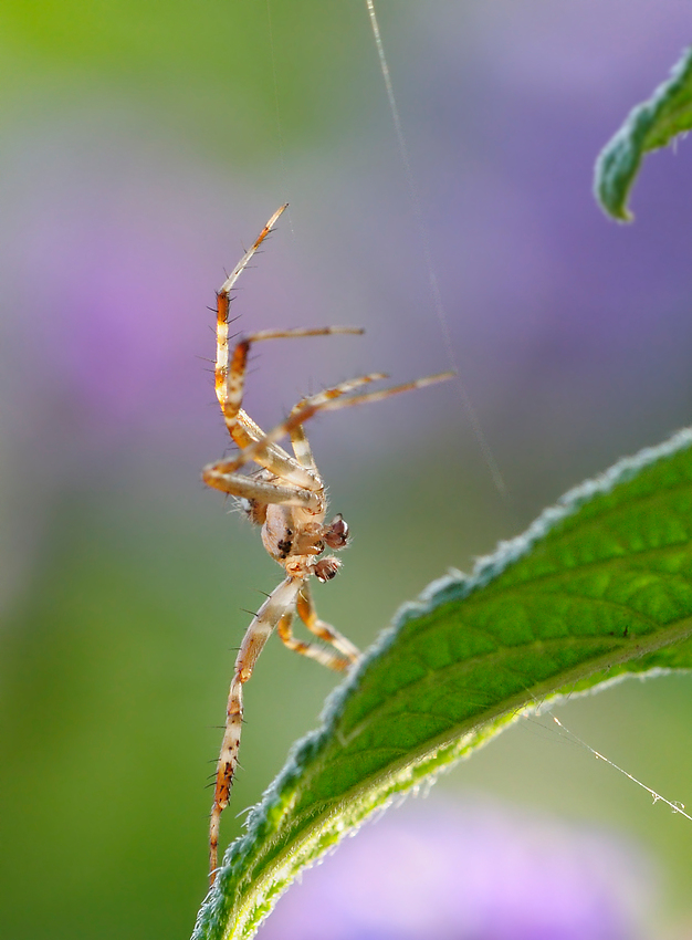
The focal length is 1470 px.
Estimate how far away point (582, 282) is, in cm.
5.5
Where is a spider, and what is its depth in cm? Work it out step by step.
Location: (280, 513)
Opposite edges: (213, 878), (280, 209)
Span in the image = √((280 - 213)² + (878 - 209)²) = 672 px
True span ≈ 1.9 cm
Distance from the camera = focal length · true span / span in the image = 1470 · 1.9 / 672 = 4.2 cm
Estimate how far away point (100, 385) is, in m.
0.05
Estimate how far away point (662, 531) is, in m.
0.02
